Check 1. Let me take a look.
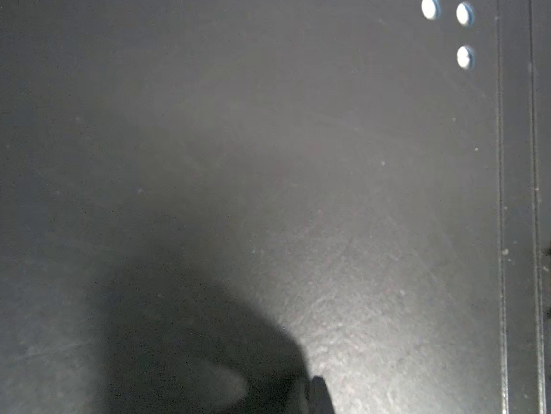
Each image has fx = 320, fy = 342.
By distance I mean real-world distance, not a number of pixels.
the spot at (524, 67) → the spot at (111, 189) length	6 inches.
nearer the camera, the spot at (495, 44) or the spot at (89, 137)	The spot at (89, 137).
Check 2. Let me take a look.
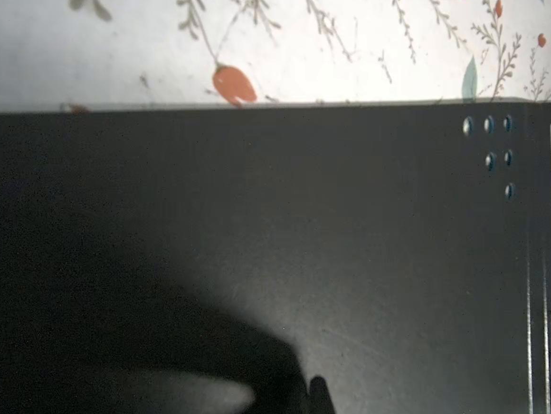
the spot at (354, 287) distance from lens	4 inches.
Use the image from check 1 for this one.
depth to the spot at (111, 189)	3 inches.
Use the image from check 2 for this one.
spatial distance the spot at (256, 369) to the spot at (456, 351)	4 inches.
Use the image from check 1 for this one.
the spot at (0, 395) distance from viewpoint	3 inches.
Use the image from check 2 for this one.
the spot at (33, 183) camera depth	3 inches.
